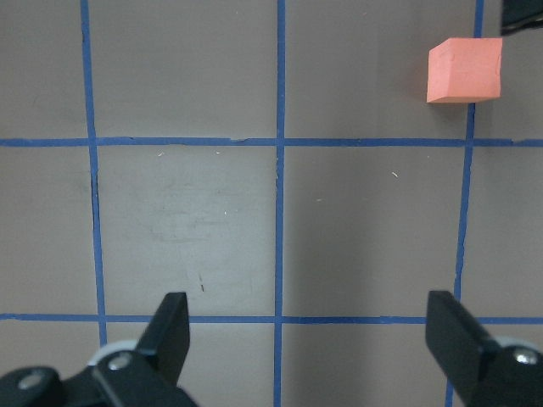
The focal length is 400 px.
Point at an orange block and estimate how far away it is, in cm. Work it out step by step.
Location: (462, 71)
Edge pixels: (428, 70), (501, 70)
Apparent size = 501 - 428 = 73 px
Physical size ≈ 8.1 cm
Depth = focal length · physical size / apparent size = 400 · 8.1 / 73 = 44.4 cm
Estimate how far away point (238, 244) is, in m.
0.525
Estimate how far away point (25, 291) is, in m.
0.536
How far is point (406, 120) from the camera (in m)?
0.501
